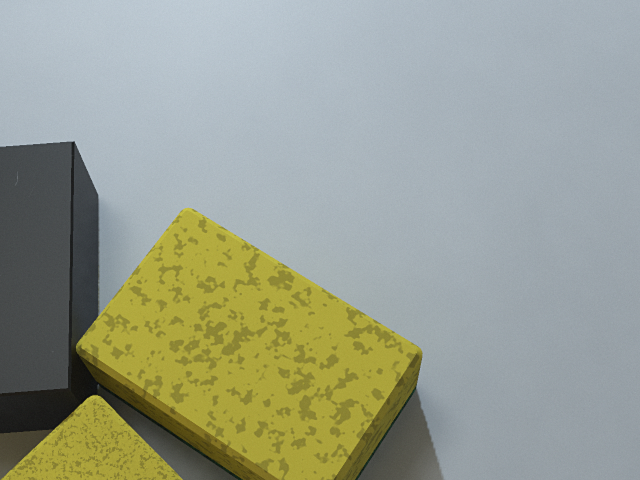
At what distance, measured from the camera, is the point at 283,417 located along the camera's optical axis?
1.173 ft

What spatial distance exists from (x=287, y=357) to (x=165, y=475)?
2.07 inches

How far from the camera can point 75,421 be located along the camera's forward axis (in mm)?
359

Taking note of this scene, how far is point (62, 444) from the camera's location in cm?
35.6

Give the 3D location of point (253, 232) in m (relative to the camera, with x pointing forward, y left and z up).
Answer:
(0.426, 0.025, 0.003)

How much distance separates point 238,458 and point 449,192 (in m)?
0.137

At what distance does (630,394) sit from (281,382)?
12.6cm

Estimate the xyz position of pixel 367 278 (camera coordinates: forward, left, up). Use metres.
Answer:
(0.418, -0.017, -0.014)

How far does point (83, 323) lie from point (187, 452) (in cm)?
5.7

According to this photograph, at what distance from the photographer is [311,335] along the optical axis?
1.208 ft

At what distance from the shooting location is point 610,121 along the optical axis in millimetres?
442

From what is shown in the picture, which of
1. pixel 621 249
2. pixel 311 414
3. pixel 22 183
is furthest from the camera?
pixel 621 249

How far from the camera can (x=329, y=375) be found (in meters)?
0.363

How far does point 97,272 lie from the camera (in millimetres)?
418

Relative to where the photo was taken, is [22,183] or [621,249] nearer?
[22,183]

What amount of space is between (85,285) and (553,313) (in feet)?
0.542

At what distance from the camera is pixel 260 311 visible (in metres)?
0.372

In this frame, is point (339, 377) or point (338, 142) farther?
point (338, 142)

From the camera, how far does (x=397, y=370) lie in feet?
1.191

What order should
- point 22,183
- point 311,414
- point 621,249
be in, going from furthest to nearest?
point 621,249
point 22,183
point 311,414

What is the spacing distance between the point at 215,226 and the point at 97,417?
0.074m

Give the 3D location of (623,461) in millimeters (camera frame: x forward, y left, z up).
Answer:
(389, -103, -75)
